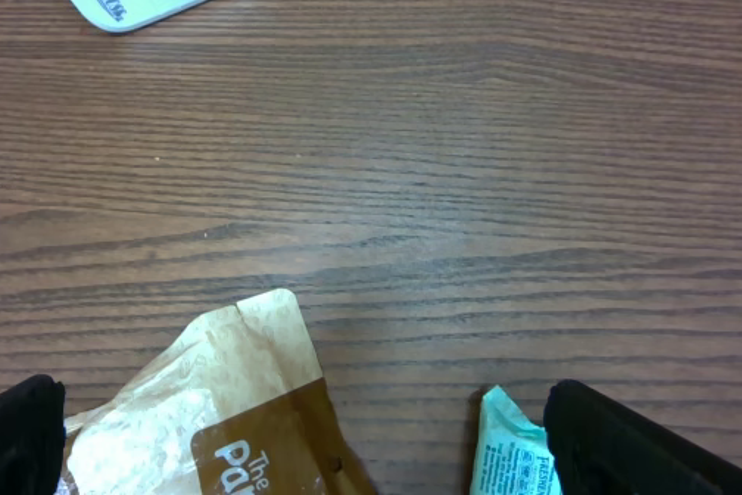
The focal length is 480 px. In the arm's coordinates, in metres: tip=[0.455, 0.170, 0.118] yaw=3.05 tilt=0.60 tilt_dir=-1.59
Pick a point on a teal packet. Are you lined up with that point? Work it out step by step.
Teal packet: at (508, 451)
Spot straight below the gripper: (332, 351)
Error right in the picture ~ 0.066 m
Error up in the picture ~ -0.034 m
Picture right, in the arm's axes = (cos(yaw), sin(yaw)) = (cos(3.05), sin(3.05)) = (-0.996, 0.091)
Picture up, in the arm's axes = (-sin(yaw), cos(yaw)) = (-0.091, -0.996)
Move = error right * picture right + error up * picture up = 0.066 * (-0.996, 0.091) + (-0.034) * (-0.091, -0.996) = (-0.063, 0.040) m
New position = tip + move = (0.455, 0.170) + (-0.063, 0.040) = (0.392, 0.210) m
Distance to move = sqrt((-0.063)**2 + 0.040**2) = 0.075 m
Lined up (within 0.02 m)? 0.075 >= 0.02, so no
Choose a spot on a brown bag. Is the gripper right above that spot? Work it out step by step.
Brown bag: at (233, 405)
Spot straight below the gripper: (332, 351)
Error right in the picture ~ -0.040 m
Error up in the picture ~ -0.020 m
Picture right, in the arm's axes = (cos(yaw), sin(yaw)) = (cos(3.05), sin(3.05)) = (-0.996, 0.091)
Picture up, in the arm's axes = (-sin(yaw), cos(yaw)) = (-0.091, -0.996)
Move = error right * picture right + error up * picture up = -0.040 * (-0.996, 0.091) + (-0.020) * (-0.091, -0.996) = (0.042, 0.016) m
New position = tip + move = (0.455, 0.170) + (0.042, 0.016) = (0.497, 0.186) m
Distance to move = sqrt(0.042**2 + 0.016**2) = 0.045 m
Lined up (within 0.02 m)? 0.045 >= 0.02, so no
